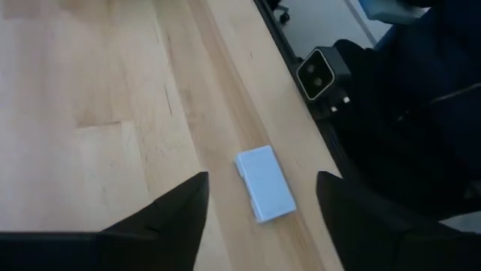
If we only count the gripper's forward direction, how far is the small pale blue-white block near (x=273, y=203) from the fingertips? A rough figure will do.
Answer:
Looks like 0.07 meters.
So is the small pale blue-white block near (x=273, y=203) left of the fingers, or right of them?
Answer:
Confirmed: right.
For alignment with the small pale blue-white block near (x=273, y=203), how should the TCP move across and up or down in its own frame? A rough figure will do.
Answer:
You'd move 0.01 meters right and 0.06 meters down.
